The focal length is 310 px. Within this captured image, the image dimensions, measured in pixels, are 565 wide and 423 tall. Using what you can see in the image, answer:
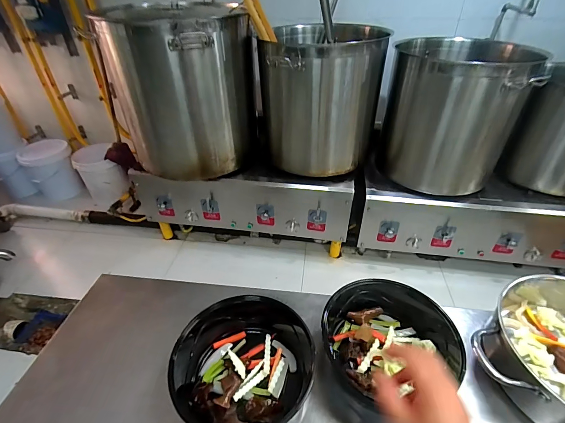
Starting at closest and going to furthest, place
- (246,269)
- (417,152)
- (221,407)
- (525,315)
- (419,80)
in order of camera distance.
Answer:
(221,407)
(525,315)
(419,80)
(417,152)
(246,269)

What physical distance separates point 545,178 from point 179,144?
6.424 ft

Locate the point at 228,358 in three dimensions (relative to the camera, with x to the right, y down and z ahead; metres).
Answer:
(-0.103, 0.281, 0.590)

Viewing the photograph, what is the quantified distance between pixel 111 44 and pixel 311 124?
975mm

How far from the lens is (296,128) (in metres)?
1.62

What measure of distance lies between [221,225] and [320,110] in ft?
3.01

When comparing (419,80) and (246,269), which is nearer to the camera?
(419,80)

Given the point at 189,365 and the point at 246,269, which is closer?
the point at 189,365

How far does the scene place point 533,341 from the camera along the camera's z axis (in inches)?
24.01

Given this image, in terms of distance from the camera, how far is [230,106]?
1615 millimetres

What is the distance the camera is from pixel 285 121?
1609mm

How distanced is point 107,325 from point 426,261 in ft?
6.04

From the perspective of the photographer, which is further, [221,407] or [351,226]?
[351,226]

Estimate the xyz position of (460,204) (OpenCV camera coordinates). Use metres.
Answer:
(0.963, -0.036, 1.664)

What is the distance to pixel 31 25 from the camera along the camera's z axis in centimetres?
207.3

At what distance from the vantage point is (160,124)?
1.59 m

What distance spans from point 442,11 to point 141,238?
257.2cm

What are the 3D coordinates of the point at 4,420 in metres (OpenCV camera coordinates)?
(-0.484, 0.364, 0.536)

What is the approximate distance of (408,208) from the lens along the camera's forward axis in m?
1.71

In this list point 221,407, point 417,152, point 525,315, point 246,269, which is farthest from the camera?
point 246,269

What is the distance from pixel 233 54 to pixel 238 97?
0.664ft

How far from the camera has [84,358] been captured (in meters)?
0.63

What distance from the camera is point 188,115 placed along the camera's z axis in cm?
158.4
